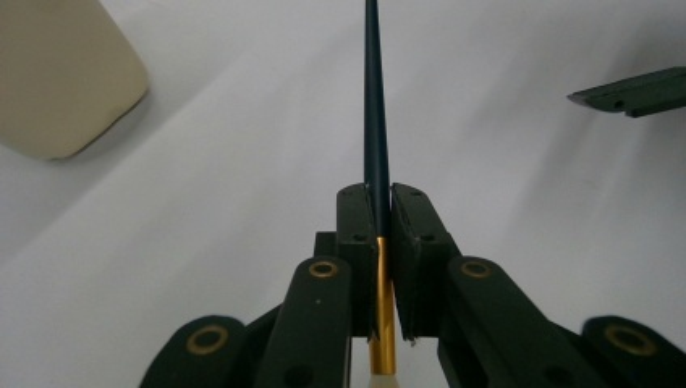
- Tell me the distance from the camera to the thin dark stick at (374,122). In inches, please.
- 3.9 inches
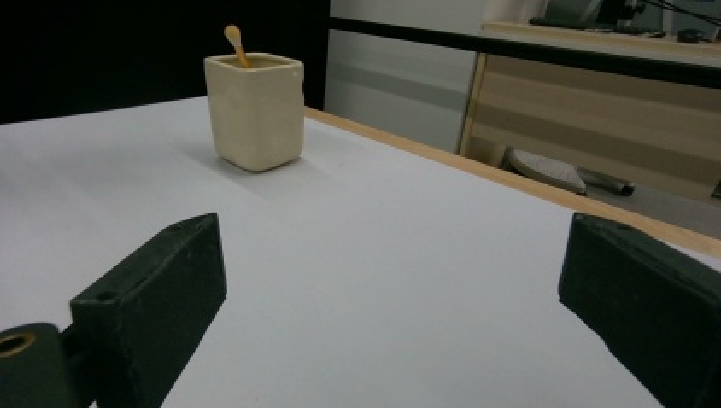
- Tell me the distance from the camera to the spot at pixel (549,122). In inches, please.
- 52.3 inches
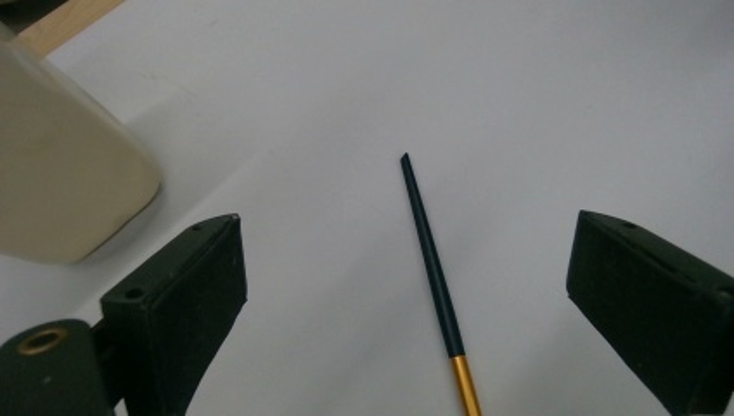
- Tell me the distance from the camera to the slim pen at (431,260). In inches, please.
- 7.2 inches
